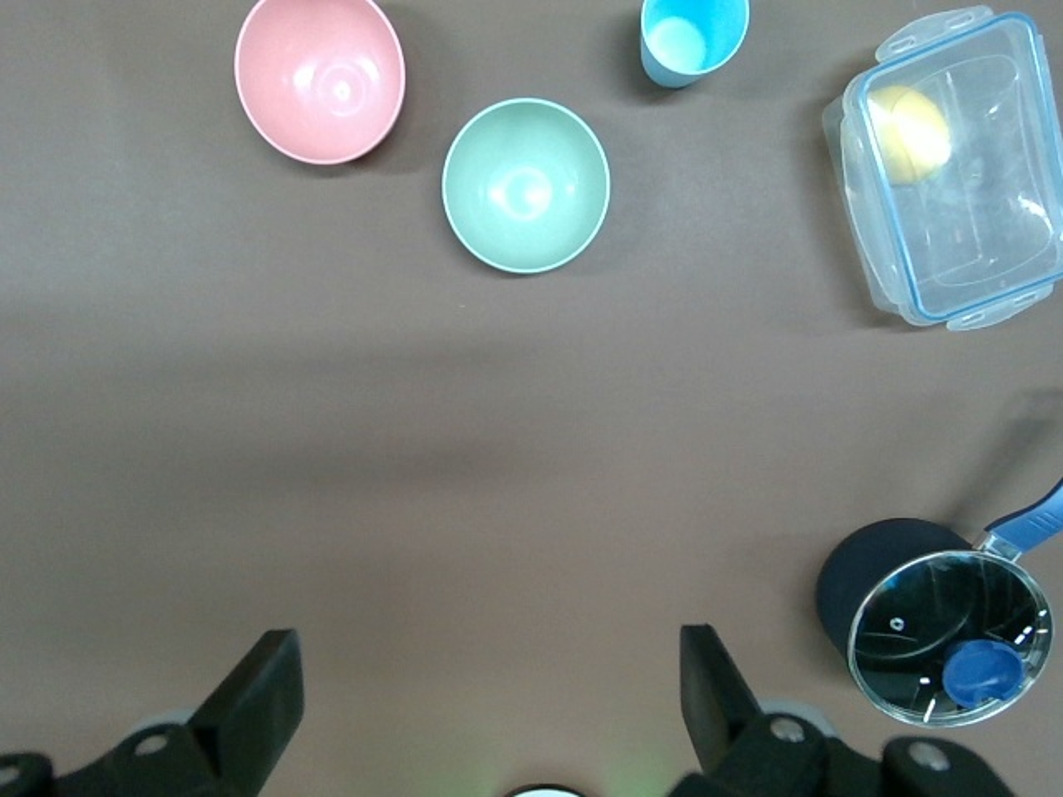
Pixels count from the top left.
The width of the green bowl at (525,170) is 14.0 cm.
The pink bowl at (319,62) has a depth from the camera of 54.3 cm.
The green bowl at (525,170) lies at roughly 56.4 cm from the camera.
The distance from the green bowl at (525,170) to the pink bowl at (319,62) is 19.6 cm.
